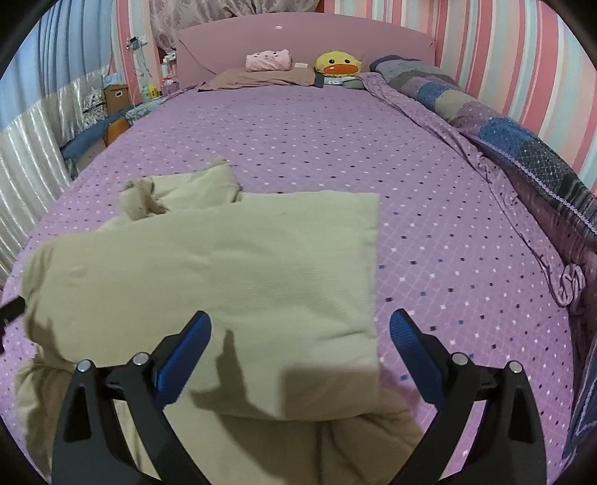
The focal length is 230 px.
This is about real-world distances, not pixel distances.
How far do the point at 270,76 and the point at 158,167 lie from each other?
1075 mm

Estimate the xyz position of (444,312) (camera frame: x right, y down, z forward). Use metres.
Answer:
(0.196, 0.089, 0.255)

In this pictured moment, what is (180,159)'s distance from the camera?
0.51 m

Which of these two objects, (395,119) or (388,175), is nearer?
(388,175)

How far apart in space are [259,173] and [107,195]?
41.3 centimetres

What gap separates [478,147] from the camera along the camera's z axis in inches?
19.96

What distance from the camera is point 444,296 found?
0.888 feet

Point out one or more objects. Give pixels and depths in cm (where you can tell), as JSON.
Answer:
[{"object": "brown pillow", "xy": [261, 78], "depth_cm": 111.4}, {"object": "yellow duck plush", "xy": [338, 65], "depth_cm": 110.5}, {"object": "rolled patchwork quilt", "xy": [522, 149]}, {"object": "pink plush", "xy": [269, 60], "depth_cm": 111.4}, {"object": "jacket", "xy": [224, 272]}]

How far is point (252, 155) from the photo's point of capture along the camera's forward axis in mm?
502

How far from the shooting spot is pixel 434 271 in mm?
299

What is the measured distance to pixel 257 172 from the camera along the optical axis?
1.488ft

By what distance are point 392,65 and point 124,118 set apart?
6.572 feet

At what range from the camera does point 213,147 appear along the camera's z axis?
0.54 meters

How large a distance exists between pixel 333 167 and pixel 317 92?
2.584ft

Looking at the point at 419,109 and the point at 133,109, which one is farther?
the point at 133,109

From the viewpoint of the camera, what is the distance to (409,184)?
1.442 feet

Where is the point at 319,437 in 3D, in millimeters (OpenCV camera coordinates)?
(18, 160, 142)

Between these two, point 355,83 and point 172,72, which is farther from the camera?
point 172,72
